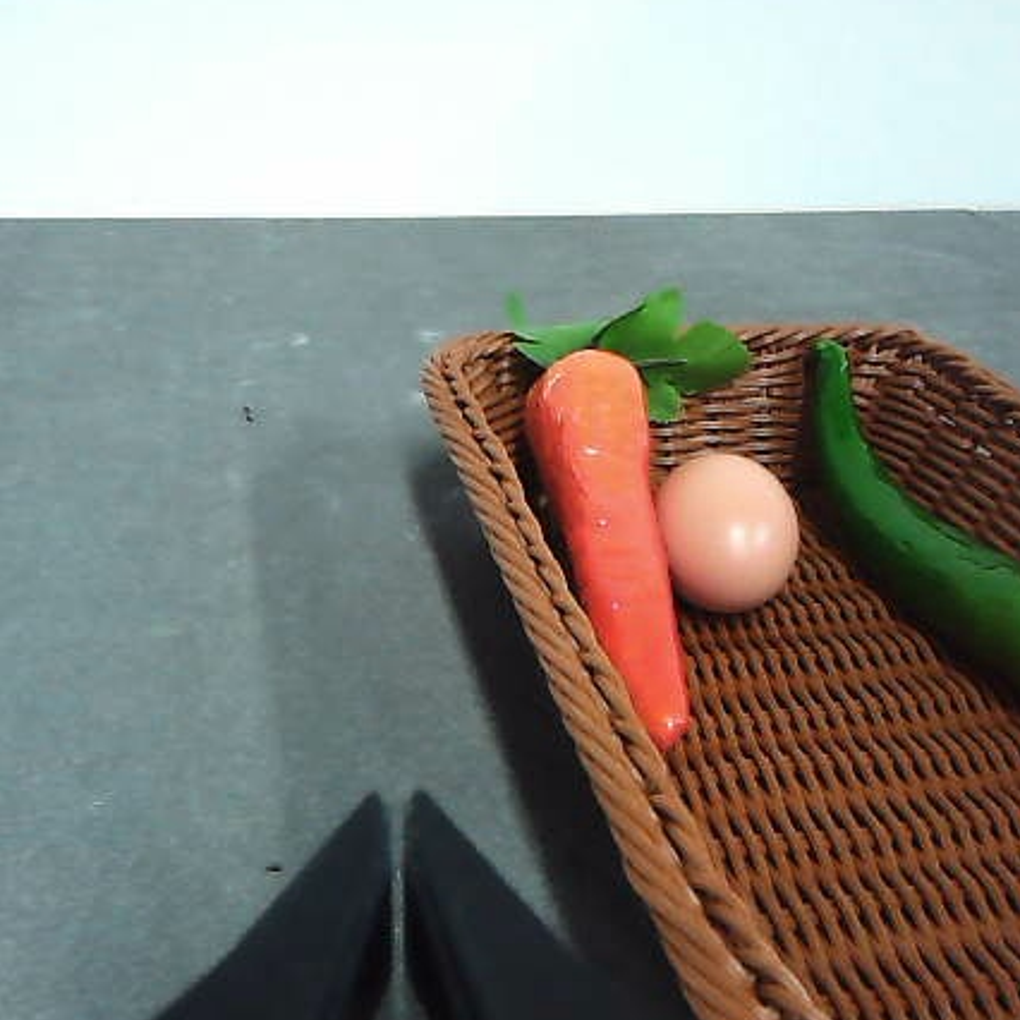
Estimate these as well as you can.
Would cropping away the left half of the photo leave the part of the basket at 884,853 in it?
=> yes
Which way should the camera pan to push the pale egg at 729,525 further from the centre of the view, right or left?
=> left
